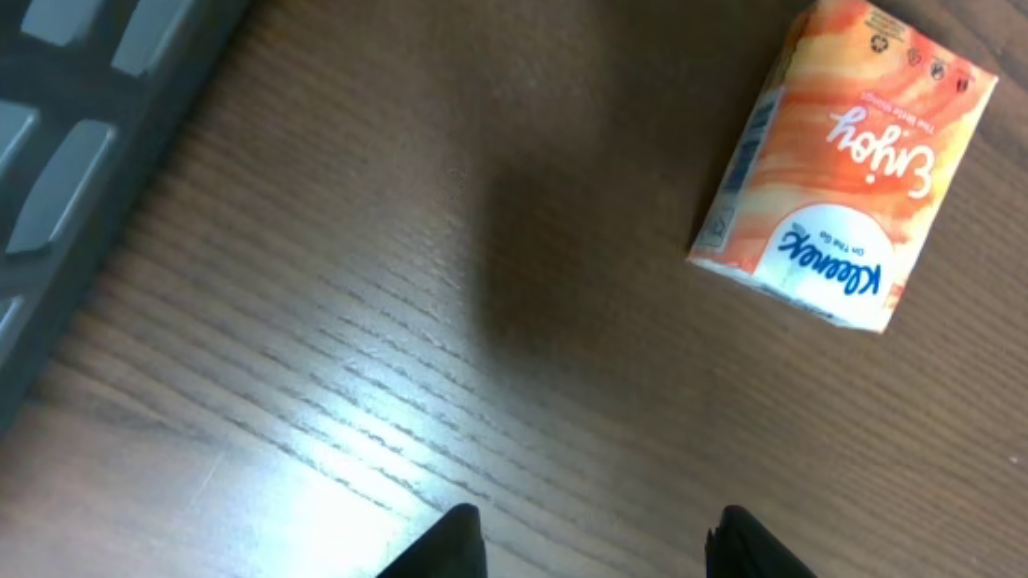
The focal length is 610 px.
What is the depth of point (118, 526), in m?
0.166
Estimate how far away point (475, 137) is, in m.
0.166
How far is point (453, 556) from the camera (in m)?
0.083
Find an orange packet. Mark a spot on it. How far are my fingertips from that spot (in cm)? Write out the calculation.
Where the fingertips would meet: pixel (584, 539), depth: about 9.5 cm
Orange packet: pixel (871, 101), depth: about 15.2 cm
Forward = object depth - fingertip depth = 15.2 - 9.5 = 5.7 cm
Right of the fingertips: about 7.2 cm
Down from the fingertips: about -9.0 cm
Distance = sqrt(forward^2 + right^2 + down^2) = sqrt(5.7^2 + 7.2^2 + (-9.0)^2) = 12.9 cm
